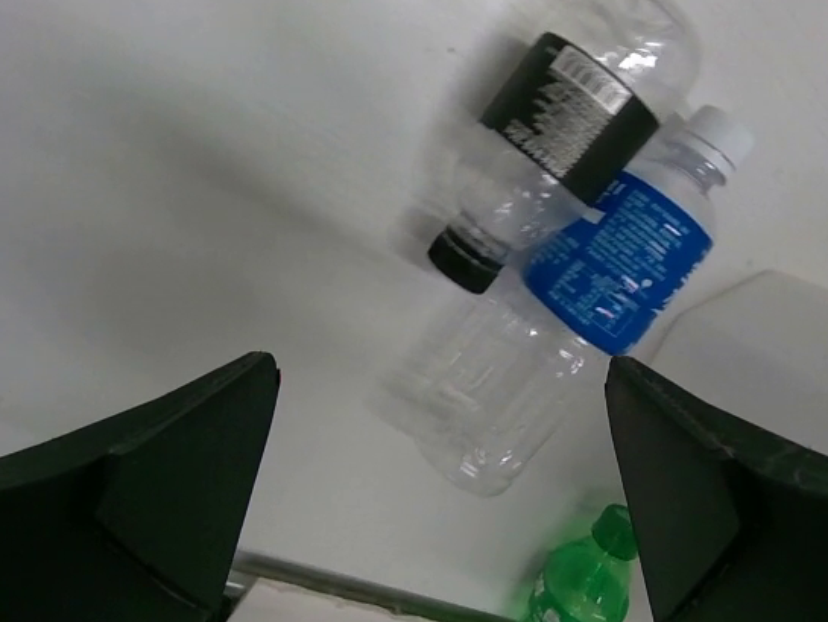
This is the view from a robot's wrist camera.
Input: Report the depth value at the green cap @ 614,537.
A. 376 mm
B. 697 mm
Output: A
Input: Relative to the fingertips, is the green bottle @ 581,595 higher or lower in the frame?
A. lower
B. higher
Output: A
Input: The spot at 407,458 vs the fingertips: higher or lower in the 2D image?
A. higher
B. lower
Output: B
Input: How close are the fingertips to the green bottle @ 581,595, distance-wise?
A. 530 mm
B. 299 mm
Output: B
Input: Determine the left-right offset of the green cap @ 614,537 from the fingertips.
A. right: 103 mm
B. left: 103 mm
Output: A
